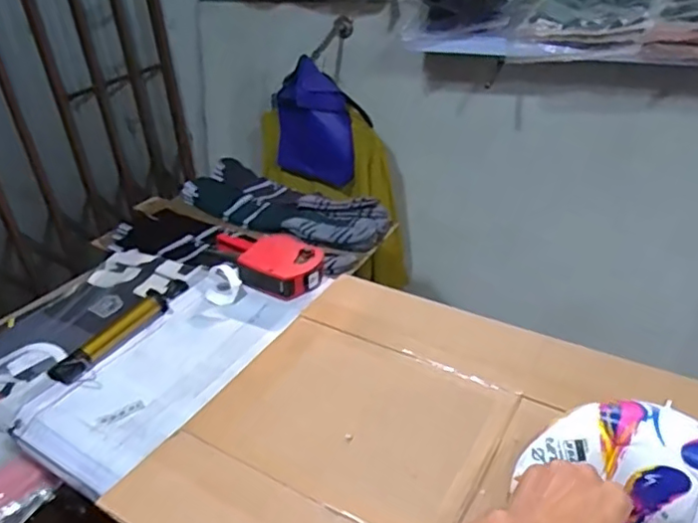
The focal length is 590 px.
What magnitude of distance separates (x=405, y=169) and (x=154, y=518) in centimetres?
154.7

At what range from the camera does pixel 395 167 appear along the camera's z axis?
2.024 metres

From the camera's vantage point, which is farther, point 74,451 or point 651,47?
point 651,47

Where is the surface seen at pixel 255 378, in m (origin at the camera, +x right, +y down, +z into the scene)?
(-0.131, 0.165, 0.834)

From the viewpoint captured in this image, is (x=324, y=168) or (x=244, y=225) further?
(x=324, y=168)

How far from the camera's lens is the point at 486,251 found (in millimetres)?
2000

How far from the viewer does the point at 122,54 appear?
221.1cm

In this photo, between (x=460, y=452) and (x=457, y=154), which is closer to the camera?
(x=460, y=452)

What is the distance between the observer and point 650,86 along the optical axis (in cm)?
158.6

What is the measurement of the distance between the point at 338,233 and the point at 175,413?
0.610 meters

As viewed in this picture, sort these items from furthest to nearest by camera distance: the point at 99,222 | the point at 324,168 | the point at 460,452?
the point at 99,222 > the point at 324,168 > the point at 460,452

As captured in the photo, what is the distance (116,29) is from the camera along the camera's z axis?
7.110ft

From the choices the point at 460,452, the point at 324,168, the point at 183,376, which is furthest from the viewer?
the point at 324,168

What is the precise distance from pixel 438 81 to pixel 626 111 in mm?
549

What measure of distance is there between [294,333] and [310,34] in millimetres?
1411

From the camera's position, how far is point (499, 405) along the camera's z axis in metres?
0.748

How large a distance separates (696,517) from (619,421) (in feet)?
0.290

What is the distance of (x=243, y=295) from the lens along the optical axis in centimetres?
98.6

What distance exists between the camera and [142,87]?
2293 millimetres

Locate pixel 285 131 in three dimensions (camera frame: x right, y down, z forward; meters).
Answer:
(-0.192, -0.394, 1.794)

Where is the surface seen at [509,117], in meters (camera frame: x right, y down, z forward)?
(0.482, -0.432, 1.755)

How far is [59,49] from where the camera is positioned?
2064 mm

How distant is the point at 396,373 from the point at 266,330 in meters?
0.228
